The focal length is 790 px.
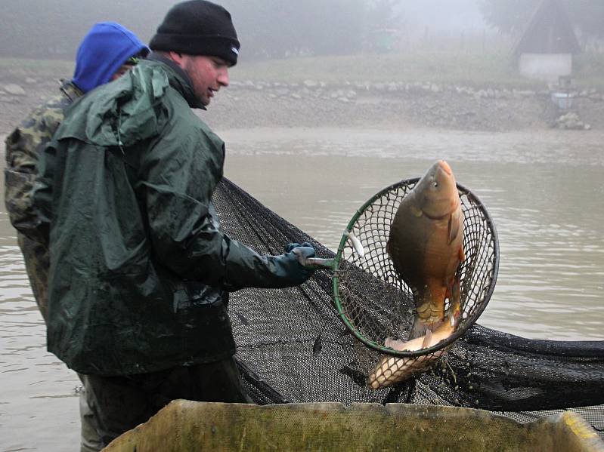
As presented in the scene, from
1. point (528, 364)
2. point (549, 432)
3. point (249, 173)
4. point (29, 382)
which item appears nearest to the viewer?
point (549, 432)

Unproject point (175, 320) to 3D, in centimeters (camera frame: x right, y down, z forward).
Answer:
(-46, 34, 287)

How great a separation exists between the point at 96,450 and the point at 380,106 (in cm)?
3183

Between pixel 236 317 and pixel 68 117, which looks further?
pixel 236 317

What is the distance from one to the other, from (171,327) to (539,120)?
32130 mm

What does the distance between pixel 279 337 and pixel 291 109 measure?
30.0 meters

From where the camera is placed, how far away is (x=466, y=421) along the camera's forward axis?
2.88 metres

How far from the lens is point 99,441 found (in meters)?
3.56

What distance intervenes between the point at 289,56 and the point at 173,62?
137 ft

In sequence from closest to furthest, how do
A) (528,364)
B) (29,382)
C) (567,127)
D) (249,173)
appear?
(528,364) < (29,382) < (249,173) < (567,127)

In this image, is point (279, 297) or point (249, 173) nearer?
point (279, 297)

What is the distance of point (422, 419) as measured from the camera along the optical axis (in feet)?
9.56

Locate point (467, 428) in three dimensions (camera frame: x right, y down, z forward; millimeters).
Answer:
(605, 740, 2883)

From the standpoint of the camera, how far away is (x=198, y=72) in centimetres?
302

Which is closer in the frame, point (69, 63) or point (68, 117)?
point (68, 117)

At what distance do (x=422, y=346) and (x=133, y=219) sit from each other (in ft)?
3.96

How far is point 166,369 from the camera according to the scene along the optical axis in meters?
2.95

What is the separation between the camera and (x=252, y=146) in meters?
25.6

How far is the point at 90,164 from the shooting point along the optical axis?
272 centimetres

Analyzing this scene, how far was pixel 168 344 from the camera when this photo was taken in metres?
2.88

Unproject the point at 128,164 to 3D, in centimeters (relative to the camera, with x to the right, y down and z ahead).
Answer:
(-60, -21, 272)

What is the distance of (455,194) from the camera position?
3.13m

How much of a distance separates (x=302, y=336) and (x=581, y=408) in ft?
4.73
